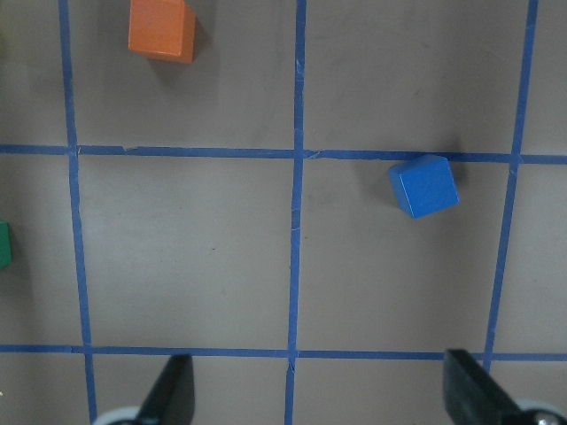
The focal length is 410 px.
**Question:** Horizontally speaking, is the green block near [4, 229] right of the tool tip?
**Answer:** no

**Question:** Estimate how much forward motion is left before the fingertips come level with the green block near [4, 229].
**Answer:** around 30.0 centimetres

